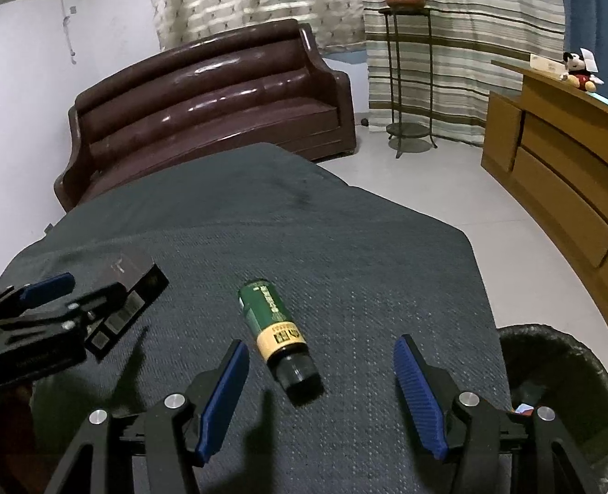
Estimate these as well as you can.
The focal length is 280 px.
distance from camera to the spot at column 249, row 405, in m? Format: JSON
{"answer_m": 0.127}

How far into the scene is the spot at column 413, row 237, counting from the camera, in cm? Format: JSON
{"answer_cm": 19.9}

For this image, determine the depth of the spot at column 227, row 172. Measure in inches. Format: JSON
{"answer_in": 15.3}

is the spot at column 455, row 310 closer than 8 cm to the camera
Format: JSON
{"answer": false}

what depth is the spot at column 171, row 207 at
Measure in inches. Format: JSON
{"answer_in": 13.4}

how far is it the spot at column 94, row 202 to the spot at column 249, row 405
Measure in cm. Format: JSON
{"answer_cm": 54.9}

